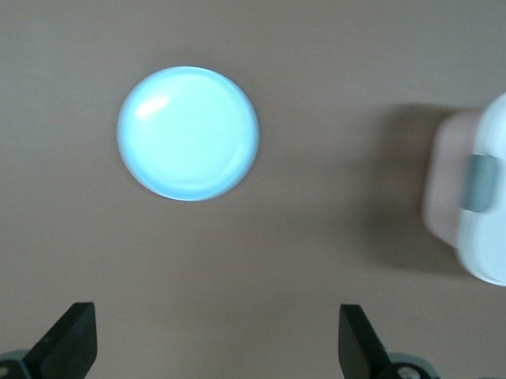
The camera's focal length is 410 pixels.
Would the light blue plate at (x=186, y=127) make it through a 300 mm-wide passage?
Answer: yep
How far away from the viewer does the light blue plate at (x=186, y=127) sit (mm)? Number only.
Answer: 585
